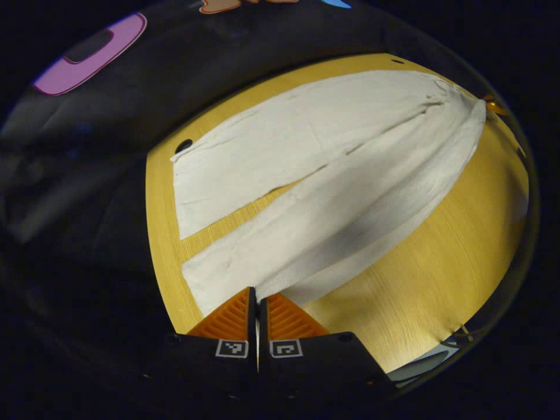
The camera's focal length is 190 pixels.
> How much distance separates the camera from the spot at pixel (297, 343)?
1: 30 mm 2: 132 mm 3: 14 mm 4: 63 mm
4
> Find the depth of the spot at pixel (320, 122).
1: 110 mm 2: 163 mm 3: 241 mm
3
> How far is the spot at pixel (320, 122) located from the spot at pixel (381, 220)?
1: 175 mm 2: 122 mm 3: 84 mm 4: 59 mm
1
> The spot at pixel (249, 196) is less than 400 mm from camera, true?
1: No 2: Yes
2
> Guess how far the spot at pixel (195, 99) is from the lens.
1: 1263 mm 2: 578 mm 3: 264 mm
3
